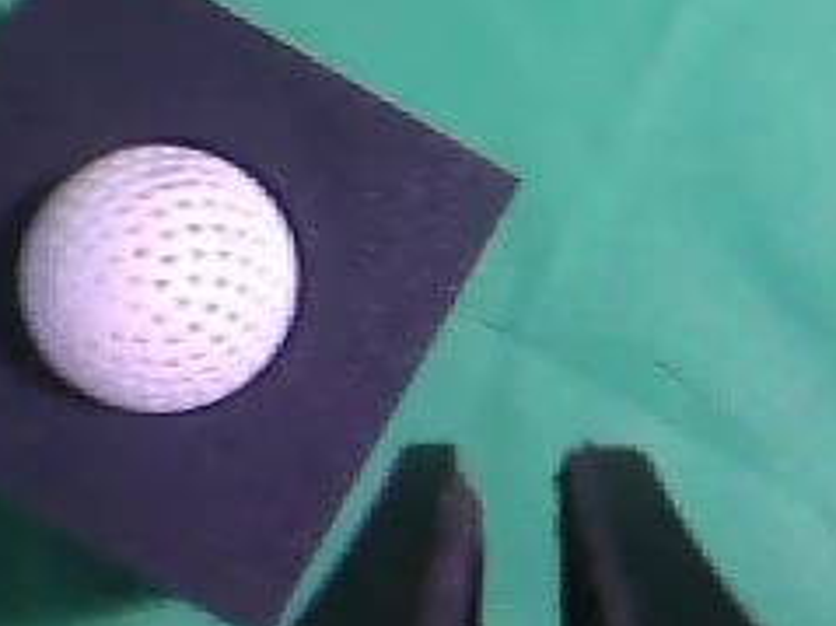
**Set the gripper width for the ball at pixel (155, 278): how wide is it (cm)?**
4.2 centimeters

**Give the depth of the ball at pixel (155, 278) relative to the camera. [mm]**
253 millimeters

